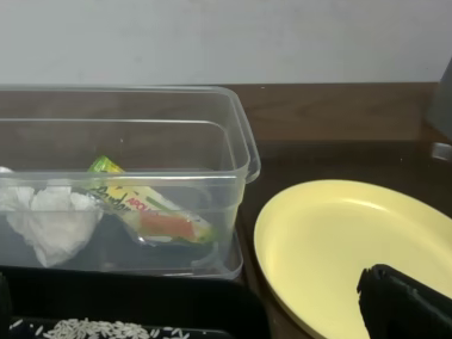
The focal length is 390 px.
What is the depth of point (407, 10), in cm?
58.9
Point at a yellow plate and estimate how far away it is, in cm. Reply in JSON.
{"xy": [338, 226], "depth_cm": 34.6}
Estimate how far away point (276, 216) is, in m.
0.34
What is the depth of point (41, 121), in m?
0.35
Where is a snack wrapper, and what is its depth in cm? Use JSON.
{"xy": [162, 223], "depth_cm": 26.7}
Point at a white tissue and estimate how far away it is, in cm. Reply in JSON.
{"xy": [54, 215], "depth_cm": 25.7}
